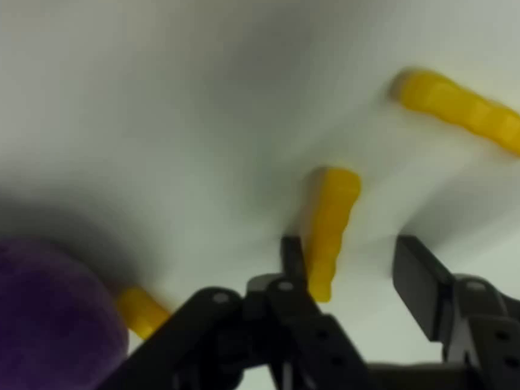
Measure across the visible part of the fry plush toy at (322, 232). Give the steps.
Physical span ≈ 1.3 cm
Edges: (309, 229), (342, 238)
Span in pixels = √((342 − 309)² + (238 − 229)²) = 34 px
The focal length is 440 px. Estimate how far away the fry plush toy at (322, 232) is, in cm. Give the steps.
Depth = focal length × physical span / span in pixels = 440 × 1.3 / 34 = 16.8 cm
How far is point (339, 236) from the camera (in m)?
0.165
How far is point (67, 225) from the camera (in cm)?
17.3
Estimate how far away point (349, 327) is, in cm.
19.4
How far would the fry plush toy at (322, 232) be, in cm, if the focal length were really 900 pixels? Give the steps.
Depth = focal length × physical span / span in pixels = 900 × 1.3 / 34 = 34.4 cm
